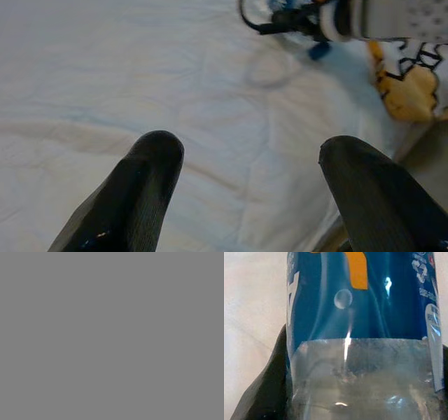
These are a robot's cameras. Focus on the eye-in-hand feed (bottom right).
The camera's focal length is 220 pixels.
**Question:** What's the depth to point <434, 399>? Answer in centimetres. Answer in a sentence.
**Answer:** The camera is separated from point <434, 399> by 6.7 cm.

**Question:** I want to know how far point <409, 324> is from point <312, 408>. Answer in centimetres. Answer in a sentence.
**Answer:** The straight-line distance between point <409, 324> and point <312, 408> is 3.7 cm.

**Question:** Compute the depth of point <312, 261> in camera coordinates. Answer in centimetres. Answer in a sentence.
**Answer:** Along the camera's viewing axis, point <312, 261> is 6.9 cm out.

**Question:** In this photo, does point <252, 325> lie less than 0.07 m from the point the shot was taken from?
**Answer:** No.

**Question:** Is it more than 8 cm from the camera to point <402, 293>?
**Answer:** No.

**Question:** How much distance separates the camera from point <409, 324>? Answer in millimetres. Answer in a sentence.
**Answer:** Measured from the camera, point <409, 324> is 65 mm away.

